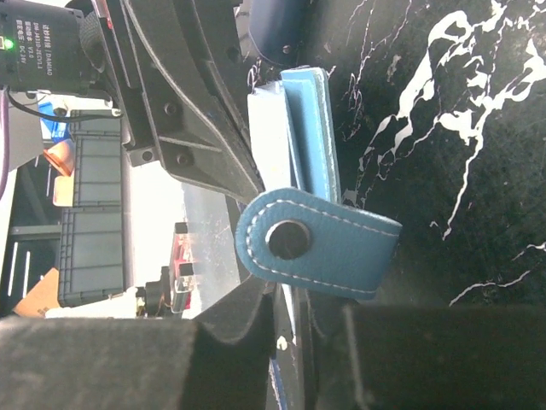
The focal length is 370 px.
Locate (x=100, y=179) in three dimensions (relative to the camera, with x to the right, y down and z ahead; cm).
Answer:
(-118.3, -17.2, 259.5)

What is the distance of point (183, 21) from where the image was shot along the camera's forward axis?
0.606ft

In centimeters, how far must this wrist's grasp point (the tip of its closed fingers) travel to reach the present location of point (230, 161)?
5.5

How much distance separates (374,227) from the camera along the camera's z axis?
92mm

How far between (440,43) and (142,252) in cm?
243.0

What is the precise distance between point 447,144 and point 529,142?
0.035 meters

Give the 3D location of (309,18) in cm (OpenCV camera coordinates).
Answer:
(2.6, -13.2, 26.2)

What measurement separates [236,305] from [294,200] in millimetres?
28

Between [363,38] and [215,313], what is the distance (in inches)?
7.01

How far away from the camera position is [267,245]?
90 millimetres

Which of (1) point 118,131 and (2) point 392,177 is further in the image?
(1) point 118,131

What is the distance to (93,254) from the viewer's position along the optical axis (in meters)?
2.326

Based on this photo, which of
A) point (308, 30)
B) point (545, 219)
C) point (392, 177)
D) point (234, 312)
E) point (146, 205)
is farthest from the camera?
point (146, 205)

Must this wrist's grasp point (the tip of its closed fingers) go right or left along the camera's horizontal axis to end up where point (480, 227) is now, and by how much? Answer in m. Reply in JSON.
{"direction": "right", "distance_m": 0.078}

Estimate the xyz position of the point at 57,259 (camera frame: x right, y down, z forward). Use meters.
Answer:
(-1.300, 0.328, 2.286)

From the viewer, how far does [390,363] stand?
0.030m

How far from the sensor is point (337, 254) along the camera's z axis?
93 millimetres

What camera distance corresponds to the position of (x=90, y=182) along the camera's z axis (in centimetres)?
256.9

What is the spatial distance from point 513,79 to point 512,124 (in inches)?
0.60

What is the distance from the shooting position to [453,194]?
0.146m

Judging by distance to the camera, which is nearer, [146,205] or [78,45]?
[78,45]

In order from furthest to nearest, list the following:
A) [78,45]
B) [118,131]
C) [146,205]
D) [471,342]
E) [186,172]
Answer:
1. [118,131]
2. [146,205]
3. [78,45]
4. [186,172]
5. [471,342]

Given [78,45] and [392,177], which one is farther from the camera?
[78,45]

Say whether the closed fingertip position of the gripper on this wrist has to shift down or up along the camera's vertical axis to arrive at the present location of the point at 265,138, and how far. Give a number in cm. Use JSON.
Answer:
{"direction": "up", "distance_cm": 4.6}

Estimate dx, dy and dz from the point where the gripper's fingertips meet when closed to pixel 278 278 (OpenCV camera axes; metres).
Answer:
(0.002, -0.001, -0.057)

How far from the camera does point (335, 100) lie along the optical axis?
0.231m

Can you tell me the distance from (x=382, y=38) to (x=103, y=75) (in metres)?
0.190
